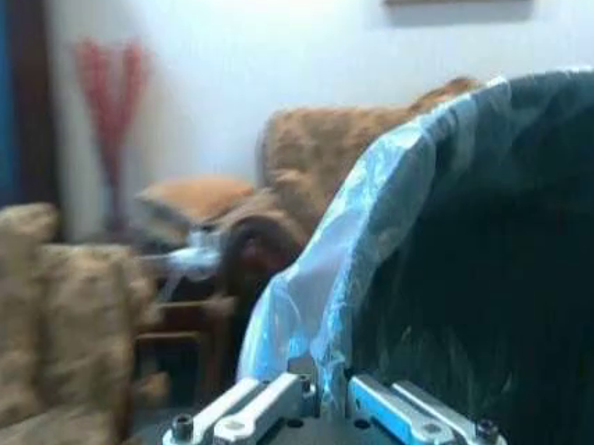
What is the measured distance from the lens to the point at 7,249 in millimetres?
1022

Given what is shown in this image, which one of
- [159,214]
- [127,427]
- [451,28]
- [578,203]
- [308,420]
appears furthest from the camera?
[451,28]

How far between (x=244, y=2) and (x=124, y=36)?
2.178ft

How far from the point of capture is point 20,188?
2088mm

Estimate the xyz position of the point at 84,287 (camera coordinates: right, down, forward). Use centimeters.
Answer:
(-51.6, 11.7, 107.7)

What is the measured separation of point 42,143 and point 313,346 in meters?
2.492

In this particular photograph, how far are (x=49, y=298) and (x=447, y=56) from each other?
2089 millimetres

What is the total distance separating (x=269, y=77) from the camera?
7.881 ft

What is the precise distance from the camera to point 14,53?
2067 millimetres

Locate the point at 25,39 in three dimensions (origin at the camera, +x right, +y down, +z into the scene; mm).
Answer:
(-1323, -670, 2151)

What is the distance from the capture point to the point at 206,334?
166.1 centimetres

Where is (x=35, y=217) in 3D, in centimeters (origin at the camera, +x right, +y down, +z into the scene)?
(-63.4, -0.9, 107.5)

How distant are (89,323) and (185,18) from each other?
1.666 metres

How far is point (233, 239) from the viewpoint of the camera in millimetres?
1539

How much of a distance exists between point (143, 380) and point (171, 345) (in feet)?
1.503

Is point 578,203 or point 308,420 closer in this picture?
point 308,420

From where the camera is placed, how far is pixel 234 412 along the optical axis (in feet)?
0.468

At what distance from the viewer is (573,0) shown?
2334mm

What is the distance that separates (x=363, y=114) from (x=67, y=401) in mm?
1571

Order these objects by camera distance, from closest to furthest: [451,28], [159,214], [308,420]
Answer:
[308,420] < [159,214] < [451,28]

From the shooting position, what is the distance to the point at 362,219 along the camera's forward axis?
177 mm

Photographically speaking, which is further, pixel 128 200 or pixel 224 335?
pixel 128 200
